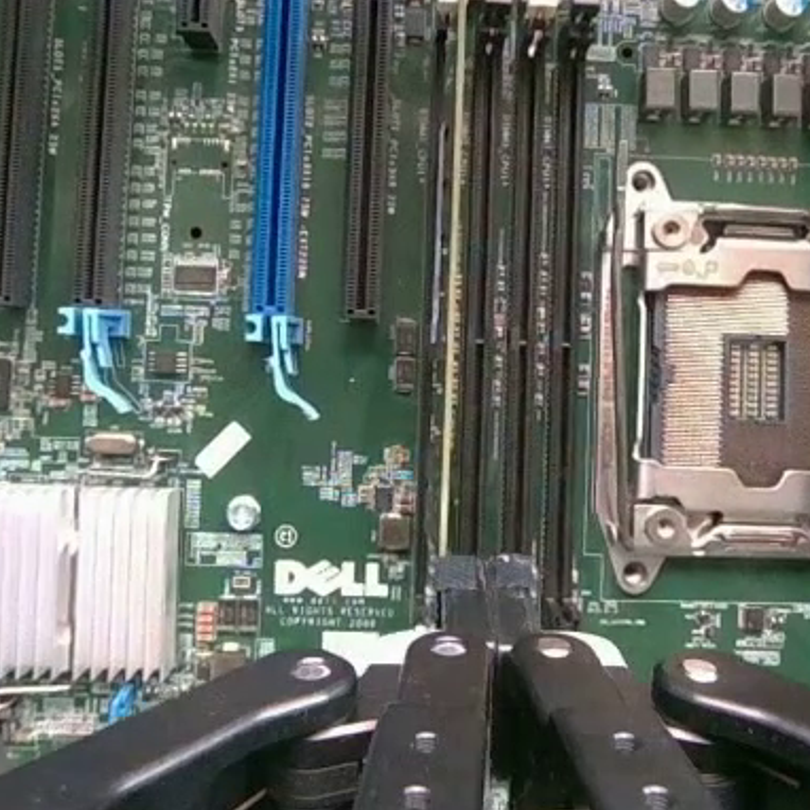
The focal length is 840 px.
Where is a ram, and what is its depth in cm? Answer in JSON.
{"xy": [456, 289], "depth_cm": 19.8}
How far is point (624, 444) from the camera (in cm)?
19.3
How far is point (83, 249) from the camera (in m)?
0.19
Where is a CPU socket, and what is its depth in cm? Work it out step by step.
Location: (749, 372)
Opposite edges: (753, 208), (753, 556)
Span in pixels = 556 - 208 = 348 px
Actual span: about 8.3 cm
Distance from the camera = focal length * actual span / span in pixels = 840 * 8.3 / 348 = 20.0 cm
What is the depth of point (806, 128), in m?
0.21
